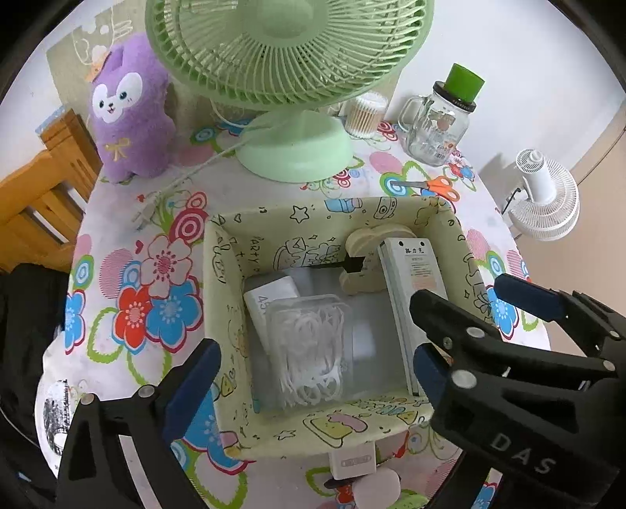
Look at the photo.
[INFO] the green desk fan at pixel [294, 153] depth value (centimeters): 28.8
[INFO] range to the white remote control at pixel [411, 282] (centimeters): 16.7
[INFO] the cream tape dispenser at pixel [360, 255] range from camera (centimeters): 19.4
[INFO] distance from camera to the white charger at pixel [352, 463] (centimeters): 15.7
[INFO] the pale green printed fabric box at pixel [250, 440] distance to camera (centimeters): 10.9
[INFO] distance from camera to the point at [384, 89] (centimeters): 33.3
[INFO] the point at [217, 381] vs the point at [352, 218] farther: point at [352, 218]
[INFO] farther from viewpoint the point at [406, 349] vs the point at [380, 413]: point at [406, 349]
